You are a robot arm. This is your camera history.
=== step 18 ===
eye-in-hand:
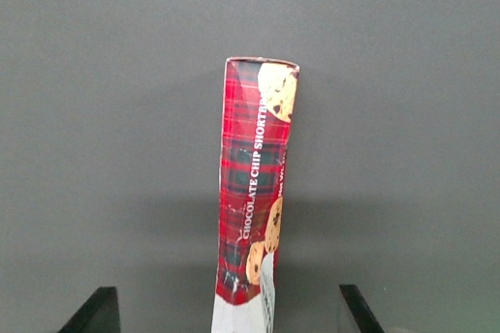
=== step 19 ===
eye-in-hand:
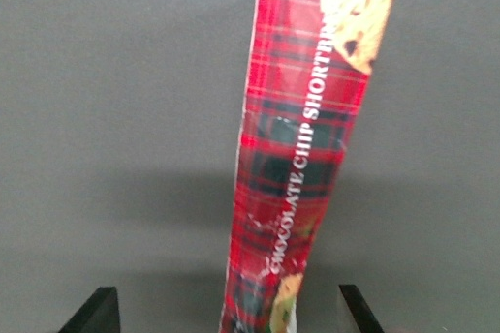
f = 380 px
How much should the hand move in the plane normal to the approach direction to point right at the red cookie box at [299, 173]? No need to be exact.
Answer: I'd say 0.03m to the right and 0.06m up.
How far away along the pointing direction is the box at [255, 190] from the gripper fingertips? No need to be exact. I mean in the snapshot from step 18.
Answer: 0.07m from the fingertips.
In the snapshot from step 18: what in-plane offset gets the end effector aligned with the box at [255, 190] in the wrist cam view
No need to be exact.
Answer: 0.01m to the right and 0.03m up to line up with the box at [255, 190].
